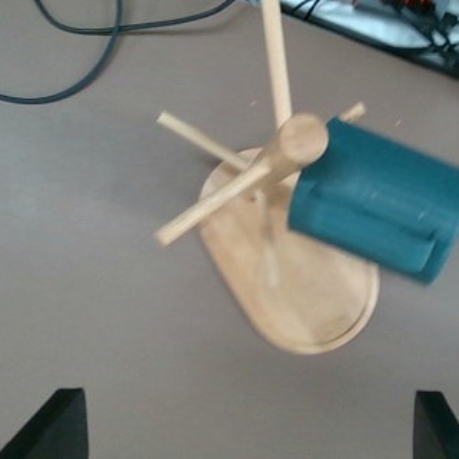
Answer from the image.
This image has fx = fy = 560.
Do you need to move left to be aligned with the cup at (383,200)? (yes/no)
no

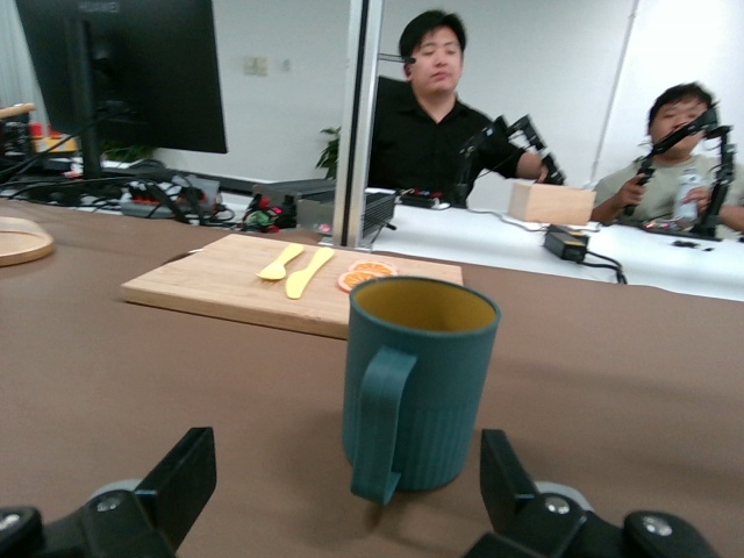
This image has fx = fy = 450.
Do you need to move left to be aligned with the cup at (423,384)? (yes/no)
no

